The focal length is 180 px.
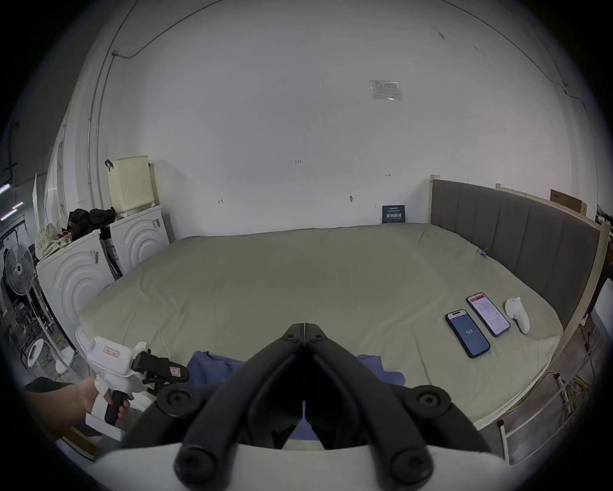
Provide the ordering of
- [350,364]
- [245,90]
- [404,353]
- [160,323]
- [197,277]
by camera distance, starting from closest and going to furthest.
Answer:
[350,364] < [404,353] < [160,323] < [197,277] < [245,90]

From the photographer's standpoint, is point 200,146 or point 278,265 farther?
point 200,146

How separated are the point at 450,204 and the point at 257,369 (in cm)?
117.0

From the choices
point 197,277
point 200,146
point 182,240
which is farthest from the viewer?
point 182,240

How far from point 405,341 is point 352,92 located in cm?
137.6

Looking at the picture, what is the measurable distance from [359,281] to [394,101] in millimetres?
1240

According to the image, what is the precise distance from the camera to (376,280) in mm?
567

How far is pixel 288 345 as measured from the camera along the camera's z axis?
0.270 feet

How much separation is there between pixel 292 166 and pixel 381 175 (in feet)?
1.993

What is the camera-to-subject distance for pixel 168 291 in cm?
58.3

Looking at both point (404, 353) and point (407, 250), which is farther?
point (407, 250)

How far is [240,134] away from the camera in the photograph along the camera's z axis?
108.3 centimetres

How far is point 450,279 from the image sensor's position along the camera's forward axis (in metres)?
0.481

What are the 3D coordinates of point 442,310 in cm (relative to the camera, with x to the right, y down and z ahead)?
(36.9, 17.6, 38.2)

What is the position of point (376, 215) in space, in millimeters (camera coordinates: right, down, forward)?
(494, -212, 1213)

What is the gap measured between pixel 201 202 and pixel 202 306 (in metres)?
1.088

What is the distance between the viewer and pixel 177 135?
3.576ft

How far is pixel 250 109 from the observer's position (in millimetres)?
1009

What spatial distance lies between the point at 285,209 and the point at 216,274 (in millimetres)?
709

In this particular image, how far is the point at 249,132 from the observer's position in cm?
107.6

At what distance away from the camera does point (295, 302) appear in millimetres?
511

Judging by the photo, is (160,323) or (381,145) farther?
(381,145)

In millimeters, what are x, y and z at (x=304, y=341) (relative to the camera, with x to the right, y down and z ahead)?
(-1, 50, 86)
